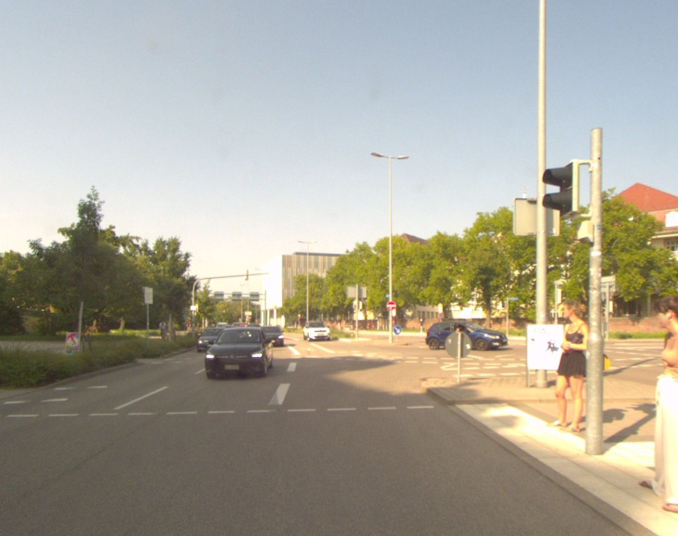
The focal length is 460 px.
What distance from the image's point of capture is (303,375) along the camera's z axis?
13.9m

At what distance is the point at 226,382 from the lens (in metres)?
12.6

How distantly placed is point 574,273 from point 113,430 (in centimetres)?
6486

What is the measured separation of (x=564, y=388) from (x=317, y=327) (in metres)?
33.0

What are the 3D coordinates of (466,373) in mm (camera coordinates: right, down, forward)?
(3822, 3244, 13940)

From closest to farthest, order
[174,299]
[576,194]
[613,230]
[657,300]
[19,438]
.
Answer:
[576,194] → [19,438] → [174,299] → [613,230] → [657,300]

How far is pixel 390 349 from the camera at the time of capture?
82.1ft

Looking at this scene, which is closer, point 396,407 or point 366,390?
point 396,407

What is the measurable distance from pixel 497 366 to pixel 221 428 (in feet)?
36.9

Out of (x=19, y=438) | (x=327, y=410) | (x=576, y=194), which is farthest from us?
(x=327, y=410)

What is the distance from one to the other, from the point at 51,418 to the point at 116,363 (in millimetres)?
8385

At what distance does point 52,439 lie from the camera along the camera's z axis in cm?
630

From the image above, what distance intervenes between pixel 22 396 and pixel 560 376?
11.4 metres

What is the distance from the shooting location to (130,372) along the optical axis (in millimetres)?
15471

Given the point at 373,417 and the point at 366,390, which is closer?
the point at 373,417

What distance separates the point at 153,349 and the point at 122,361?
15.4 feet

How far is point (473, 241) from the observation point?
2864 inches

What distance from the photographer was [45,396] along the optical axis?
33.5 feet

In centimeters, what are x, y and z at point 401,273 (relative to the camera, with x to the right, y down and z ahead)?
(1040, 140, 8000)

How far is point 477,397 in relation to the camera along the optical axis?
884cm

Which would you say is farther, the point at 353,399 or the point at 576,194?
the point at 353,399

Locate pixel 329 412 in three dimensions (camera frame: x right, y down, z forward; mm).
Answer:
(-203, 2661, 8094)

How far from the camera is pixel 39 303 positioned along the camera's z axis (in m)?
31.1
